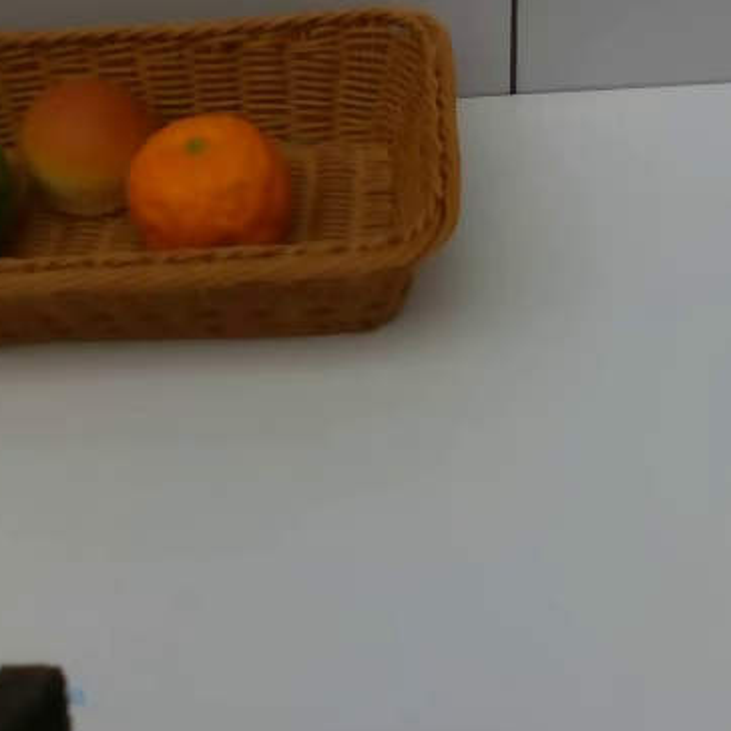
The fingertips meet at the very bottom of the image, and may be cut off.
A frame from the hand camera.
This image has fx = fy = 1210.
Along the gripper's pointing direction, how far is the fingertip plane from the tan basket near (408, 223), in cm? 43.6cm
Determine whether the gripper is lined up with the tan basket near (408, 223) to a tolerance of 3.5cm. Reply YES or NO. NO
